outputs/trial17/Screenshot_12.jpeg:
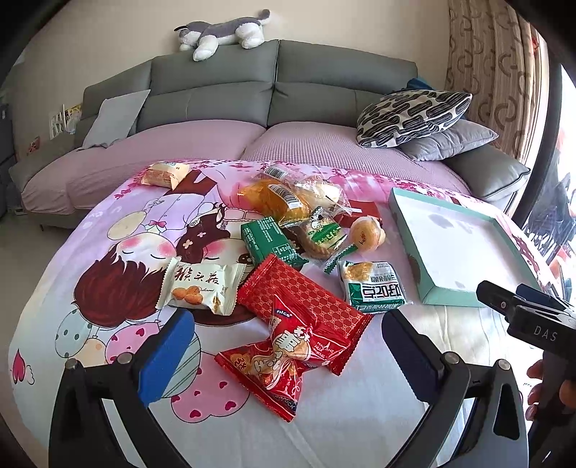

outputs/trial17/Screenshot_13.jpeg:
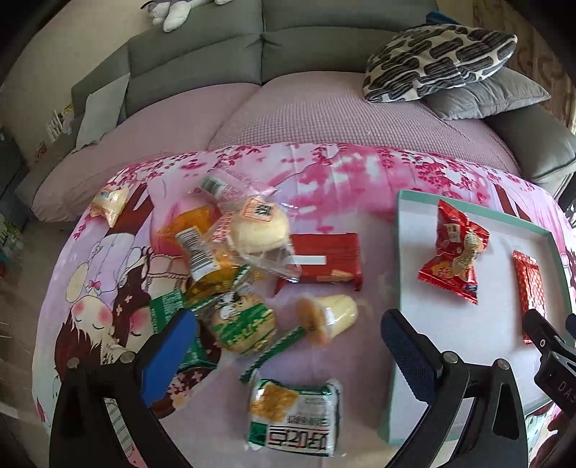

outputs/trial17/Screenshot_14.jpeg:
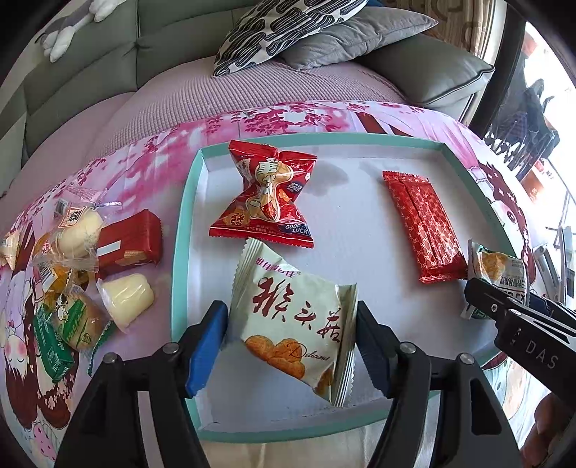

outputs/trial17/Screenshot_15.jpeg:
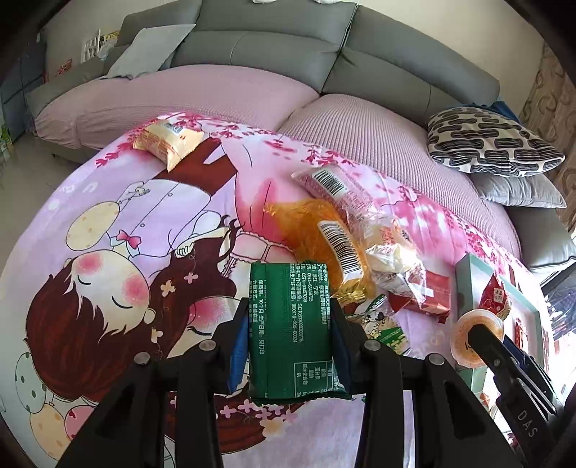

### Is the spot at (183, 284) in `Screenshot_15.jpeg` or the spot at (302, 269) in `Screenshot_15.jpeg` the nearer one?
the spot at (302, 269) in `Screenshot_15.jpeg`

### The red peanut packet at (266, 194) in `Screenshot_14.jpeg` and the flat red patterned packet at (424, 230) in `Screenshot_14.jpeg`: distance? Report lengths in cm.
about 13.2 centimetres

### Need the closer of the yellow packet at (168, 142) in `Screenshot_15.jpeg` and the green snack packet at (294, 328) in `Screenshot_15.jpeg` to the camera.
the green snack packet

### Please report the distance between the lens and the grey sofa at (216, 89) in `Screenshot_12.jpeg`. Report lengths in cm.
about 85.5 centimetres

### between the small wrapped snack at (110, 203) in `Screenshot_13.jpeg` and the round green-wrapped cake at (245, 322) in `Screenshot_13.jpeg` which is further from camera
the small wrapped snack

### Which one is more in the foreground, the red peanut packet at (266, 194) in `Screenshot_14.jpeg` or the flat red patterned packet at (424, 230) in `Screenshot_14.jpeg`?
the red peanut packet

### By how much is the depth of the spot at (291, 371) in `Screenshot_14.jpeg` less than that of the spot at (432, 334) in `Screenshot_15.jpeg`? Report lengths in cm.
8.6 centimetres

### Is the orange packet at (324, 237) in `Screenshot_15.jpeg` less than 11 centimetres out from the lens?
nope

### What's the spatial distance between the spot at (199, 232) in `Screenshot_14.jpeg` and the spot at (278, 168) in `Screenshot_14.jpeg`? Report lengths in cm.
about 8.2 centimetres

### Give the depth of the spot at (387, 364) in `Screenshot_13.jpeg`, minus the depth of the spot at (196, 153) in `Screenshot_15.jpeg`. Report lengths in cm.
-9.7 centimetres

